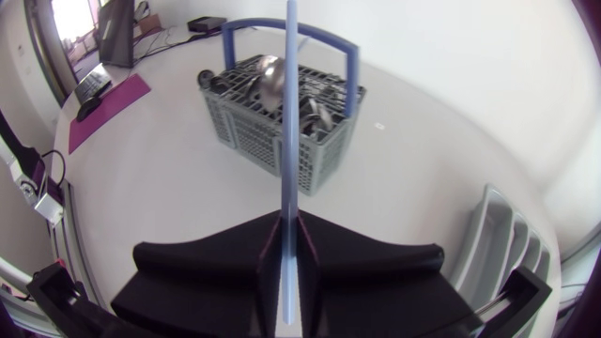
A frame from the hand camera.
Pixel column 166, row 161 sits 358 millimetres from the camera.
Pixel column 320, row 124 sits 224 millimetres from the camera.
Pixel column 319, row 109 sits 220 millimetres from the camera.
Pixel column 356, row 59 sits 195 millimetres from the camera.
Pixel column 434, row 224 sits 279 millimetres from the camera.
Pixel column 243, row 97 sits 278 millimetres from the camera.
